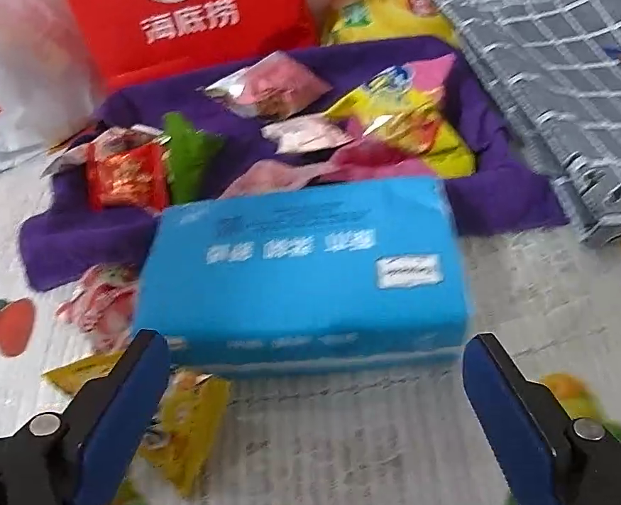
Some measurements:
From where the camera stands, is the spot at (558, 343) or the spot at (46, 388) closer? the spot at (558, 343)
Give me the direct distance from the spot at (125, 120) to the spot at (46, 388). (Unit: cm) A rough figure will do. 26 centimetres
Which is at less depth: the spot at (77, 420) or the spot at (204, 217)? the spot at (77, 420)
